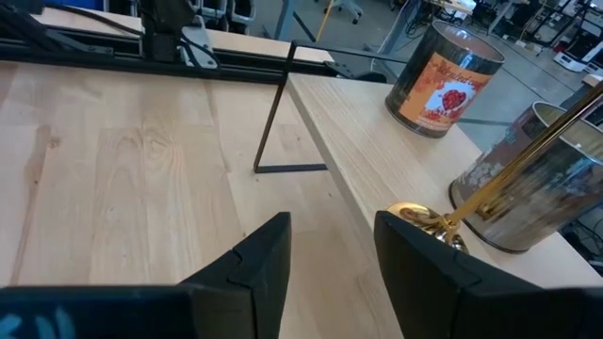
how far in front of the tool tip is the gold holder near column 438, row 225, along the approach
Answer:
Approx. 0.072 m.
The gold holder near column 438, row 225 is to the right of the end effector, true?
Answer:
yes
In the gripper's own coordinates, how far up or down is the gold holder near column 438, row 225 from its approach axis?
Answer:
Down 0.044 m.
